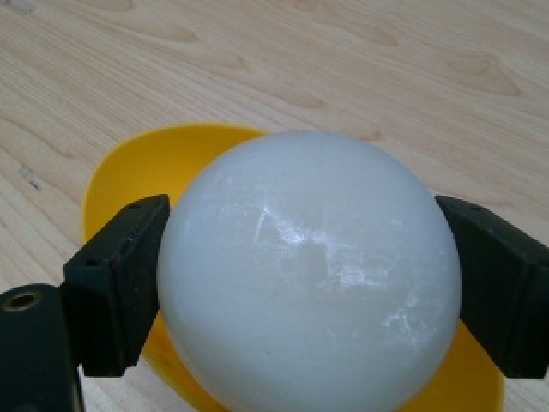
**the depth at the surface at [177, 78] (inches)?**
7.9 in

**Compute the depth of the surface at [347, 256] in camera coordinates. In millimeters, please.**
69 mm

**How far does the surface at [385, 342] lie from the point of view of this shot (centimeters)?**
6.6 cm

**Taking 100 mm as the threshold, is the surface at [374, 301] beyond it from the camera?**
no

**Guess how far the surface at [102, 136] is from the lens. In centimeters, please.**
18.6 cm

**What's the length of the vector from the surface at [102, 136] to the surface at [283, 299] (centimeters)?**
15.8 cm

